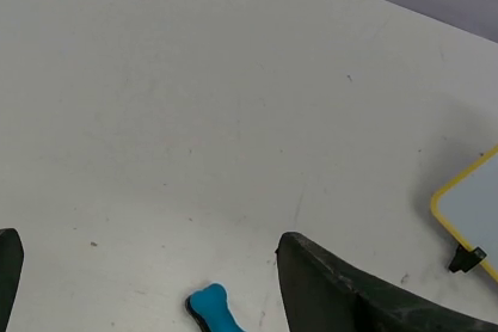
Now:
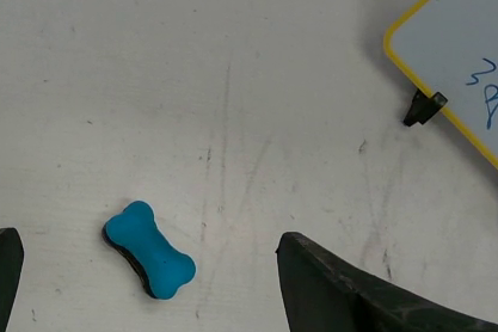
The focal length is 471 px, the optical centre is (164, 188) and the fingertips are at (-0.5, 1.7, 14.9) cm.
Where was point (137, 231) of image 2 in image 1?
[212, 306]
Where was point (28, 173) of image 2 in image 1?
[140, 247]
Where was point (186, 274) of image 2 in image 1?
out of view
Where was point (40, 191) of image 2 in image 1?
[146, 262]
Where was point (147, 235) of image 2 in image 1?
[219, 311]
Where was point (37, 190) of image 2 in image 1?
[145, 261]
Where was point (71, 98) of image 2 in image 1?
[180, 199]
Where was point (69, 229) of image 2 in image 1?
[162, 294]
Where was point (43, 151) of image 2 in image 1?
[154, 233]
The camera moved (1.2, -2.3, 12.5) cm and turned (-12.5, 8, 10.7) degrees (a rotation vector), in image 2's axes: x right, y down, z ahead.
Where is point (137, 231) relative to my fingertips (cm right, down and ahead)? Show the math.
Same point in image 1: (212, 306)
Lens distortion: small
Without the rotation = (212, 306) rotated by (12.5, -8, -10.7) degrees = (157, 196)
Parallax in y = 196 − 231 = -35 px
Pixels from centre = 196 − 188 = 8 px
Depth = (focal length × move down − pixels from centre × move ahead) / parallax = (471 × (-2.3) − 8 × 12.5) / (-35) = (-1083.3 − 100) / (-35) = -1183.3 / (-35) = 33.8 cm
Right of the camera = (x − centre x) × depth / focal length = (137 − 164) × 33.8 / 471 = -1.9 cm
Down from the camera = (y − centre y) × depth / focal length = (231 − 188) × 33.8 / 471 = 3.1 cm
Offset = (right, down, depth) − fingertips = (-1.9, 3.1, 33.8) − (-0.5, 1.7, 14.9) = (-1.4, 1.4, 18.9) cm
Would closing now pinch that exact spot? no
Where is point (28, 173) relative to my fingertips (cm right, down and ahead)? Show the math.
Same point in image 1: (140, 247)
Lens distortion: small
Without the rotation = (140, 247) rotated by (12.5, -8, -10.7) degrees = (75, 154)
Parallax in x = 75 − 28 = 47 px
Pixels from centre = 75 − 164 = -89 px
Depth = (focal length × move right − pixels from centre × move ahead) / parallax = (471 × 1.2 − (-89) × 12.5) / 47 = (565.2 − (-1112.5)) / 47 = 1677.7 / 47 = 35.7 cm
Right of the camera = (x − centre x) × depth / focal length = (28 − 164) × 35.7 / 471 = -10.3 cm
Down from the camera = (y − centre y) × depth / focal length = (173 − 188) × 35.7 / 471 = -1.1 cm
Offset = (right, down, depth) − fingertips = (-10.3, -1.1, 35.7) − (-0.5, 1.7, 14.9) = (-9.8, -2.8, 20.8) cm
Would closing now pinch that exact spot? no
